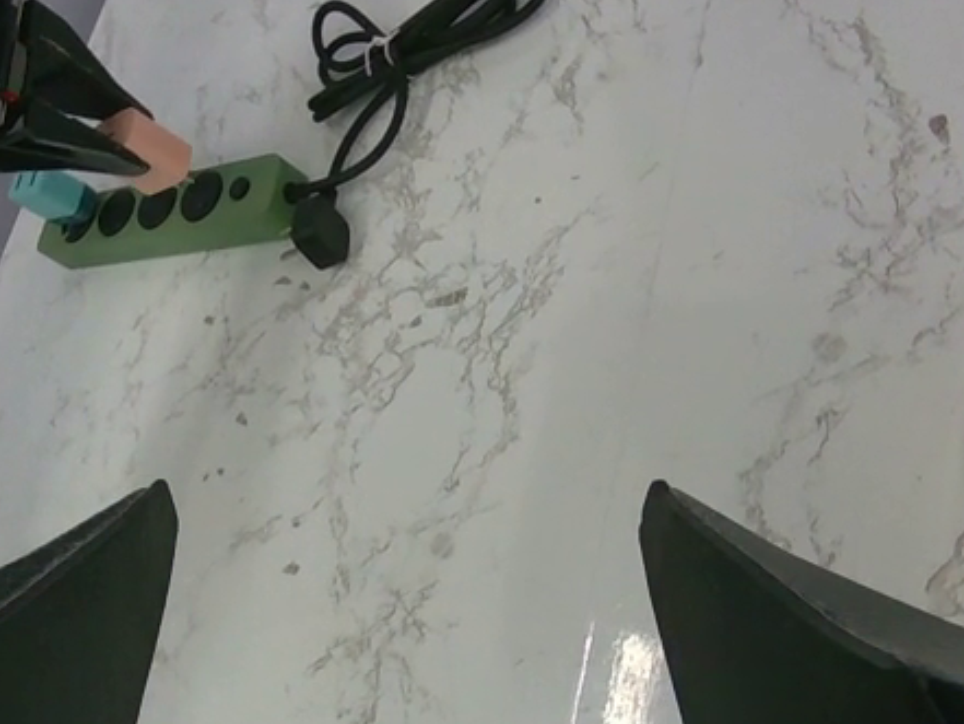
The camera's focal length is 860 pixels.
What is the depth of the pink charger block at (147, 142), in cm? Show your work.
Actual size ~ 4.7 cm
Endpoints: (129, 109), (172, 185)
Apparent size = sqrt((172 - 129)**2 + (185 - 109)**2) = 87 px
Depth = focal length * actual size / apparent size = 860 * 4.7 / 87 = 46.5 cm
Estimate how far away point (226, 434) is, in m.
0.52
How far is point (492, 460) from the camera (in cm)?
41.6
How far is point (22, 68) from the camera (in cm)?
41.7
